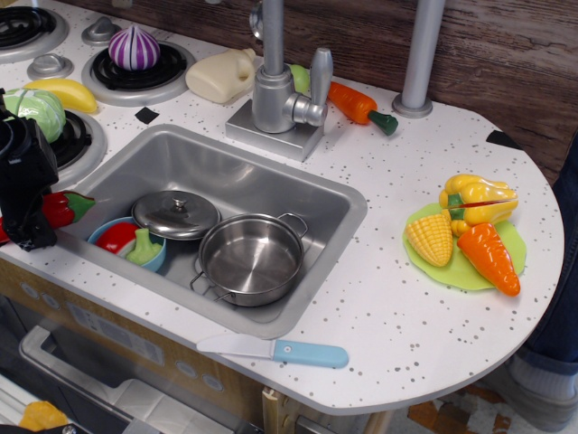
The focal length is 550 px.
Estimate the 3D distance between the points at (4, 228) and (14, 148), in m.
0.060
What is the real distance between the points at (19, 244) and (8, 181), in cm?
4.9
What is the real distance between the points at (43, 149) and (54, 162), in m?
0.026
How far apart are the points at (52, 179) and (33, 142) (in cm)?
3.9
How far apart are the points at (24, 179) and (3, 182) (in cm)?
1.5
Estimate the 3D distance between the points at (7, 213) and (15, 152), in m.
0.049
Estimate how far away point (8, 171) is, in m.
0.406
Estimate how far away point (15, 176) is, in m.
0.412
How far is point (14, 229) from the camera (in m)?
0.403
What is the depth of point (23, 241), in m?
0.420
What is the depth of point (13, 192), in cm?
42.1
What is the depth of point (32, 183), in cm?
42.3
